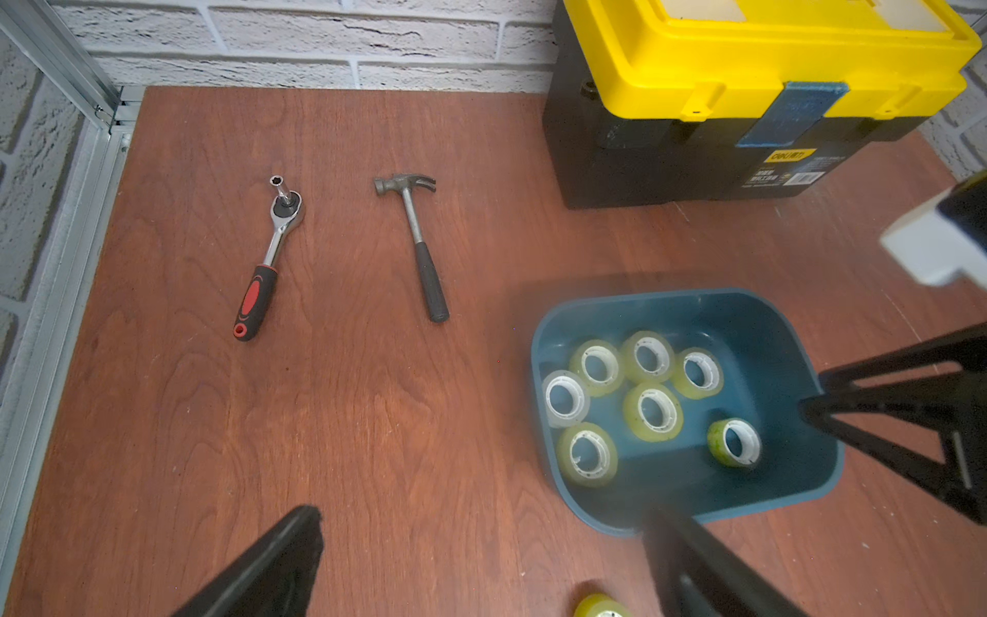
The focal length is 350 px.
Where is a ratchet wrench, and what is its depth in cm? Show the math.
Position in the image: (286, 206)
Opposite edges: (252, 338), (288, 190)
Apparent size = √((288 − 252)² + (338 − 190)²) = 152 px
True size ≈ 14.3 cm
Distance = focal length × true size ÷ apparent size = 350 × 14.3 ÷ 152 = 32.9 cm
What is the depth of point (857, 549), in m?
0.312
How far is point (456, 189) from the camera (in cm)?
40.4
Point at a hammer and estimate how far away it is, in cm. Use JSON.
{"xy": [399, 183], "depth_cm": 38.0}
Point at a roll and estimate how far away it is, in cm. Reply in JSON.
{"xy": [594, 476], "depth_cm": 29.5}
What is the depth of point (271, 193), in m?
0.373
